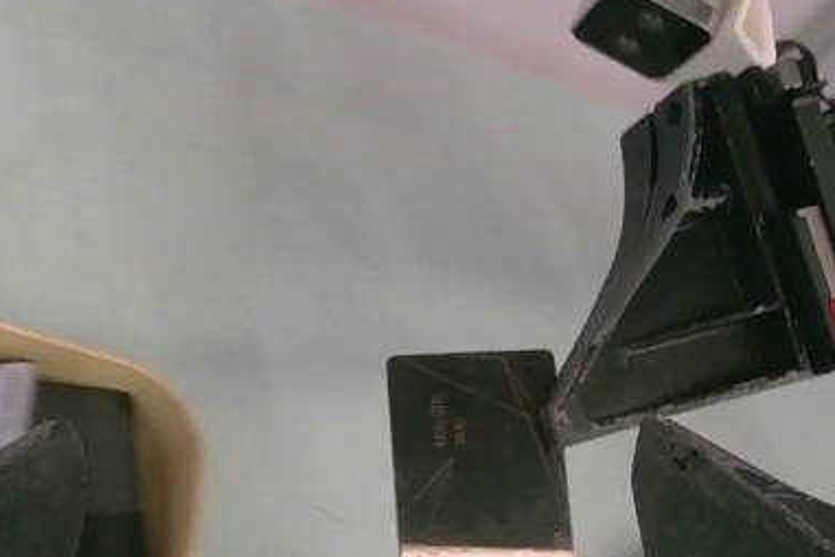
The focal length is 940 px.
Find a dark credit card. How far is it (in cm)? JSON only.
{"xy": [481, 474], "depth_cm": 27.7}
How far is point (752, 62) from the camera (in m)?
0.31
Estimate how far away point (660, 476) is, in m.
0.14
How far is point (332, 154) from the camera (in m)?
0.59
